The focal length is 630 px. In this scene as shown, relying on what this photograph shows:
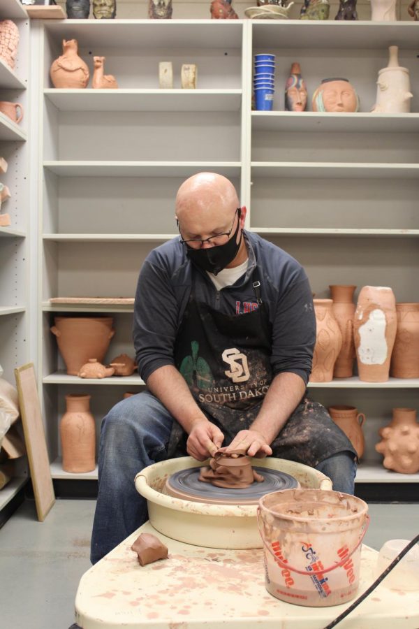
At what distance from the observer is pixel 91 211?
390cm

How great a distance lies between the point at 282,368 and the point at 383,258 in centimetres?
203

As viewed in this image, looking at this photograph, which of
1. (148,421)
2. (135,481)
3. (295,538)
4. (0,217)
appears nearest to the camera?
(295,538)

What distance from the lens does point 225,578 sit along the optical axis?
1.26m

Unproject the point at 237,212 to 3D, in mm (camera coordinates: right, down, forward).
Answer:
(93, -334, 2086)

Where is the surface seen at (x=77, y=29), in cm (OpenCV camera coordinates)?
(-73, -159, 353)

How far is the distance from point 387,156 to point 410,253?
0.61 meters

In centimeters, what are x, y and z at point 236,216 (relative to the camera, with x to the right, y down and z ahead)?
(9, -32, 207)

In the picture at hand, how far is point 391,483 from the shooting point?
354 cm

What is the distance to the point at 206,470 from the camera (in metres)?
1.72

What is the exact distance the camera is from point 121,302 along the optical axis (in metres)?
3.45

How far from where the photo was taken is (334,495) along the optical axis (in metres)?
1.38

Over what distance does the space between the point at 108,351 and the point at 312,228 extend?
145cm

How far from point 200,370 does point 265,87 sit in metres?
1.99

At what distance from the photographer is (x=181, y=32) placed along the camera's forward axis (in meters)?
3.54

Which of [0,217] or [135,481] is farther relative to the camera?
[0,217]

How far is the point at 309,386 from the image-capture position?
11.7 feet

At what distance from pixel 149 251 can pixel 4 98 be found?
1.17 m

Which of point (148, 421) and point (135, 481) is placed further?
point (148, 421)

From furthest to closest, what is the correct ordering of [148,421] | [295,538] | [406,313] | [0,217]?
[406,313]
[0,217]
[148,421]
[295,538]

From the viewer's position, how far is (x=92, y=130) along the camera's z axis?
3.86m

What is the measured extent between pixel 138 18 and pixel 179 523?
11.0 feet

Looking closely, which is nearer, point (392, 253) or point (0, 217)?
point (0, 217)
